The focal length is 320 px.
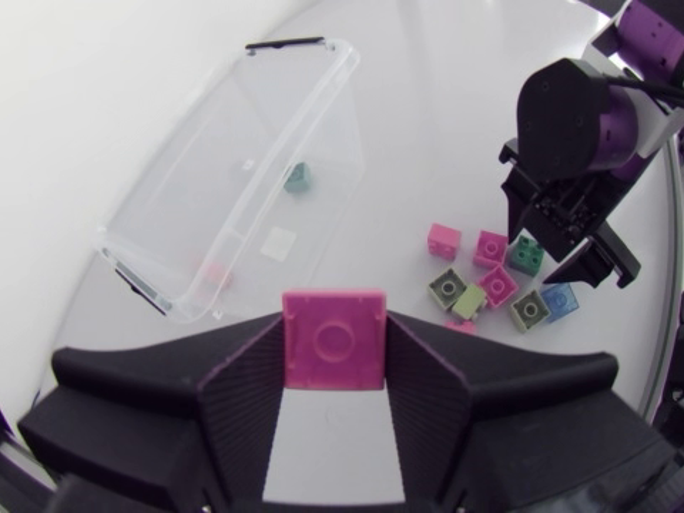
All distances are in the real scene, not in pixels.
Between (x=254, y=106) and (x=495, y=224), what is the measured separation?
337 millimetres

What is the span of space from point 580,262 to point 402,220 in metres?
0.204

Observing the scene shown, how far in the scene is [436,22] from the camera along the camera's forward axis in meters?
0.514

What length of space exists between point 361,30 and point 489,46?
0.275m

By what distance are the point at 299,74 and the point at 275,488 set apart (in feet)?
1.503

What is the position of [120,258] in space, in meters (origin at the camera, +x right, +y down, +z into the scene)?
(-0.210, 0.006, 0.255)

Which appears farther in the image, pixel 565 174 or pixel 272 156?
pixel 272 156

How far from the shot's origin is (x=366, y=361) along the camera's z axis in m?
0.092

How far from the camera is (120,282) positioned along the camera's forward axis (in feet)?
1.547

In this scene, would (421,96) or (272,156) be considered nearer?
(272,156)

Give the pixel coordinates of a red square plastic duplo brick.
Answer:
[335, 339]

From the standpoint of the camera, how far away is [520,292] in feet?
0.970

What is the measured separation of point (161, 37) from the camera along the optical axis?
464 mm

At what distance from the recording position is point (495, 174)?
0.354 meters

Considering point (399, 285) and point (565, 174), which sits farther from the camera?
point (399, 285)

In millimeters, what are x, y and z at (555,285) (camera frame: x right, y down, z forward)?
(209, 32, 268)

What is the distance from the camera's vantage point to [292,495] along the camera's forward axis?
27.6cm

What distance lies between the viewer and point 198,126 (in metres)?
0.574
